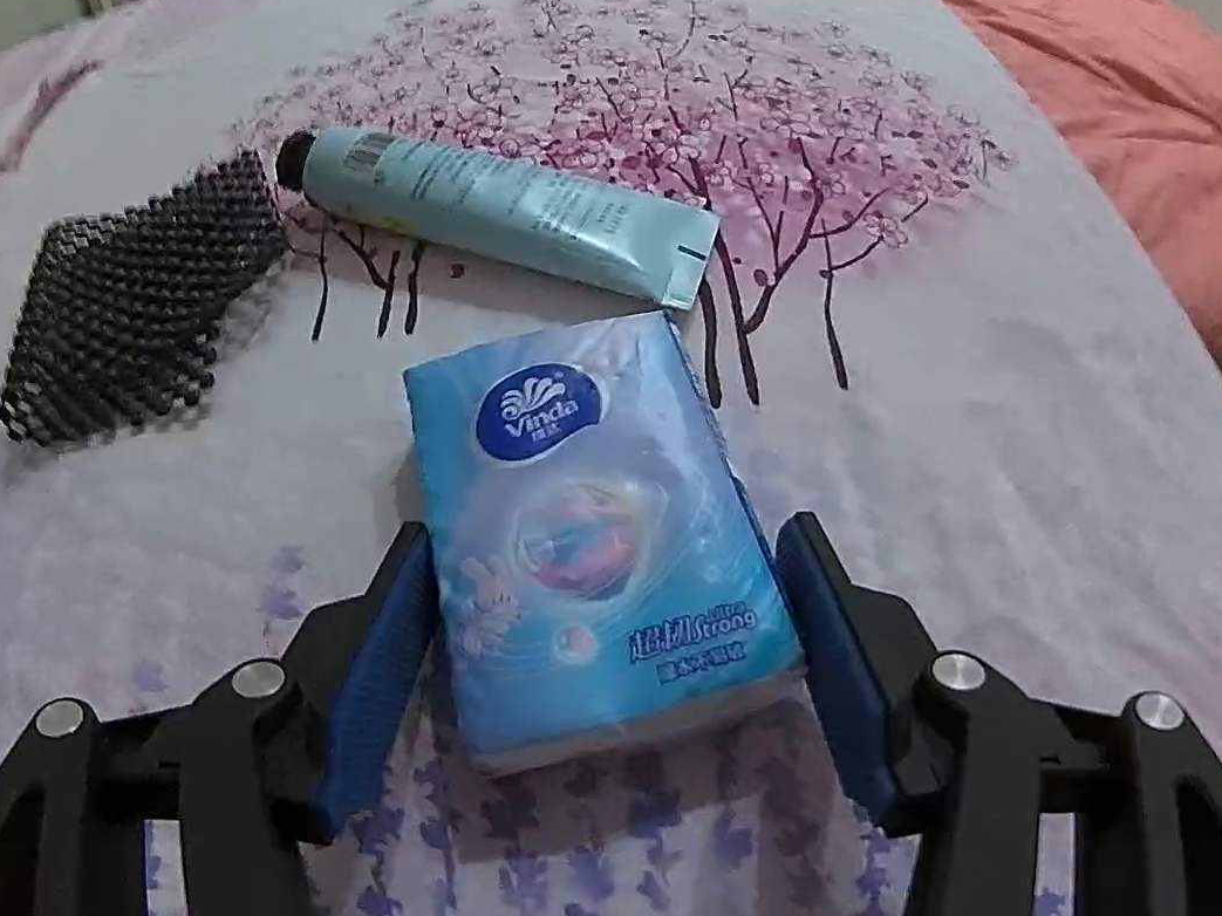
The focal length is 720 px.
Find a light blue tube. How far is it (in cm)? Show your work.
Position in the image: (528, 214)
Opposite edges: (482, 254), (507, 159)
Span in the image = √((507 - 482)² + (254 - 159)²) = 98 px
Real span ≈ 2.2 cm
Distance = focal length · real span / span in the image = 720 · 2.2 / 98 = 16.2 cm
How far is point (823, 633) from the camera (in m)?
0.09
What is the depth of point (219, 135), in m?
0.21
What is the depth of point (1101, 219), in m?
0.17
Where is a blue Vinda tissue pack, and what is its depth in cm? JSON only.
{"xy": [613, 606], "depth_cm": 9.3}
